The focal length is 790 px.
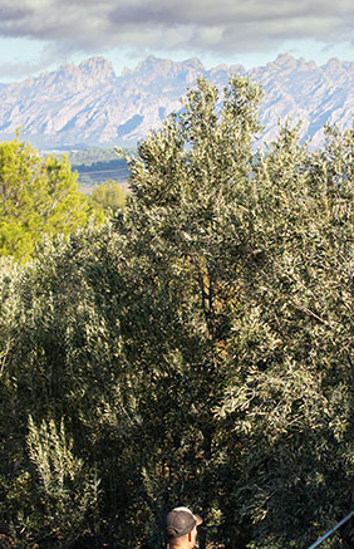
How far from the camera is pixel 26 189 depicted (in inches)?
1500

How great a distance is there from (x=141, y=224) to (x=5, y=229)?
2268 cm

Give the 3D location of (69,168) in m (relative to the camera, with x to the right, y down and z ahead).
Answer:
(-5.35, -5.21, 40.47)

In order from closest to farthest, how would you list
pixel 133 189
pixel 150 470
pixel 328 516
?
pixel 328 516
pixel 150 470
pixel 133 189

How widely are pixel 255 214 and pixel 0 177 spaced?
29.2m

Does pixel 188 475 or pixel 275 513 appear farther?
pixel 188 475

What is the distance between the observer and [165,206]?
484 inches

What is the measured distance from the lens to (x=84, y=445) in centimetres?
1129

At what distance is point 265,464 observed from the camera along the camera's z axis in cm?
939

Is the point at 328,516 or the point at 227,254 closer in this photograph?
the point at 328,516

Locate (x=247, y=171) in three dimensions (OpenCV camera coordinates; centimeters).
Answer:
(110, -157, 1247)

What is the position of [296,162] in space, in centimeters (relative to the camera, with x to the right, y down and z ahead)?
(180, -166, 1213)

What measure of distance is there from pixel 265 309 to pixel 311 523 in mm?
2584

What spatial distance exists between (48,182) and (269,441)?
32.1 metres

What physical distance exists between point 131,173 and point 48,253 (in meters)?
4.73

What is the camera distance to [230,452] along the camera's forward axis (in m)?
10.7

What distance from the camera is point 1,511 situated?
37.0 ft

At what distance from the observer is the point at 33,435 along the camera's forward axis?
34.6 feet

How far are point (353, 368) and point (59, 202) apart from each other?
31.6m

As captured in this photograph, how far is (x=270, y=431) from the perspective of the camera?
8803mm

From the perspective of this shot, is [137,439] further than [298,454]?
Yes

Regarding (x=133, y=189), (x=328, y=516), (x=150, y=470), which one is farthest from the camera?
(x=133, y=189)

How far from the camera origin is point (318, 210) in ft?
32.8
